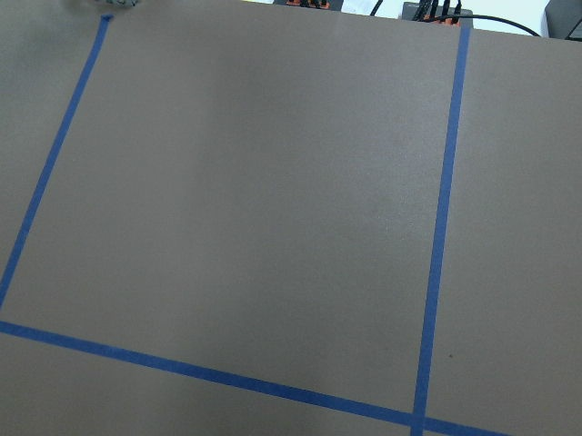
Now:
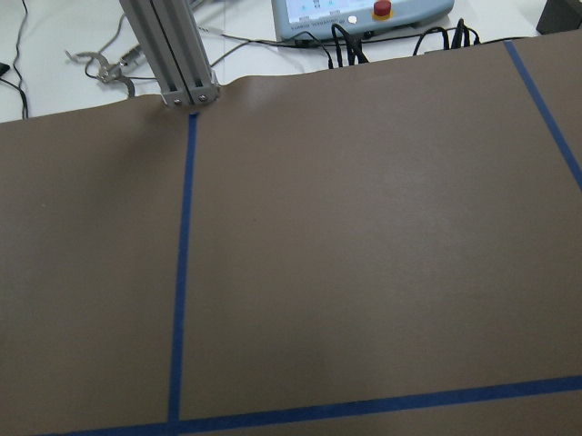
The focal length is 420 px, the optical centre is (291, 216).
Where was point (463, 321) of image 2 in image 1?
[312, 324]
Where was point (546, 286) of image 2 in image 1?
[402, 315]
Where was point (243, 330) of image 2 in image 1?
[115, 274]
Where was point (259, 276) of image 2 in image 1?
[146, 229]
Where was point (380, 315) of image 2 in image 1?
[240, 297]
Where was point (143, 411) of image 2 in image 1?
[9, 319]
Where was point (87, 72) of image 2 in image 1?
out of view
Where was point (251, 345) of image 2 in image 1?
[117, 290]
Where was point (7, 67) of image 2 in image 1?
out of view
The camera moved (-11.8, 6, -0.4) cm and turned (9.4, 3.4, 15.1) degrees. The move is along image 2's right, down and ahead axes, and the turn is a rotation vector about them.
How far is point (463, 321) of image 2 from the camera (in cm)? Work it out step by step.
In image 1: (312, 324)
Lens distortion: small
Corrected for the turn = (312, 324) rotated by (-9.4, -3.4, -15.1) degrees = (326, 393)
Parallax in x = 326 - 463 = -137 px
Pixels from centre = 326 - 291 = 35 px
Depth = (focal length · move right - pixels from centre · move ahead) / parallax = (420 · (-11.8) - 35 · (-0.4)) / (-137) = (-4956 - (-14)) / (-137) = -4942 / (-137) = 36.1 cm
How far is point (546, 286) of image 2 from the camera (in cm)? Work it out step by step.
In image 1: (402, 315)
Lens distortion: small
Corrected for the turn = (402, 315) rotated by (-9.4, -3.4, -15.1) degrees = (412, 357)
Parallax in x = 412 - 546 = -134 px
Pixels from centre = 412 - 291 = 121 px
Depth = (focal length · move right - pixels from centre · move ahead) / parallax = (420 · (-11.8) - 121 · (-0.4)) / (-134) = (-4956 - (-48.4)) / (-134) = -4907.6 / (-134) = 36.6 cm
